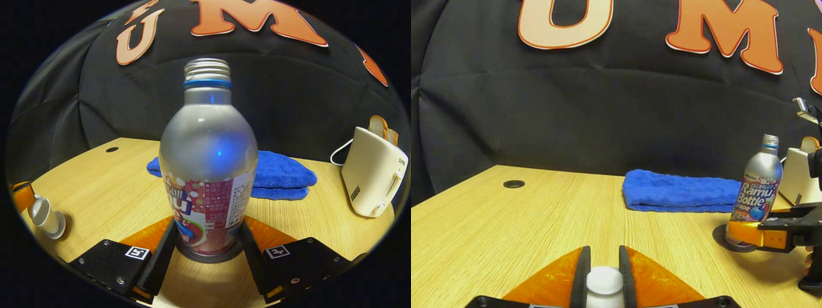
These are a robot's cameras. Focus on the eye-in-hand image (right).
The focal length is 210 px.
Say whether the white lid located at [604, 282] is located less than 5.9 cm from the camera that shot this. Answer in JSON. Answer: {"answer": false}
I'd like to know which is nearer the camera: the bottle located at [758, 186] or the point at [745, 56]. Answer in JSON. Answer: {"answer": "bottle located at [758, 186]"}
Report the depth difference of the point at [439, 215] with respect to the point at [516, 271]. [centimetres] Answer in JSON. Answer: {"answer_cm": 7.7}
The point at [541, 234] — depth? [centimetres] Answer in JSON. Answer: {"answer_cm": 30.0}
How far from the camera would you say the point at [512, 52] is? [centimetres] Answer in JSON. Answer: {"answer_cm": 47.8}
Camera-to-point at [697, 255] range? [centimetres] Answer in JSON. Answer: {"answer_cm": 26.4}
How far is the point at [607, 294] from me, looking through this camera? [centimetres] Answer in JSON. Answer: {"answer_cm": 8.8}
